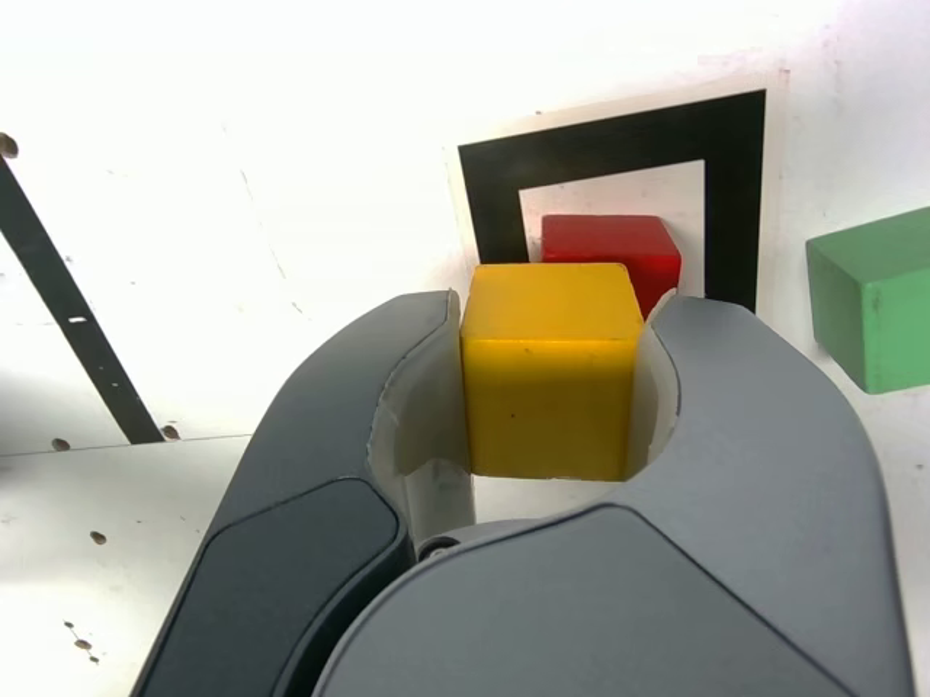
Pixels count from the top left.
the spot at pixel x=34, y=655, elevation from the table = 0.000 meters
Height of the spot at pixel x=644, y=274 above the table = 0.039 meters
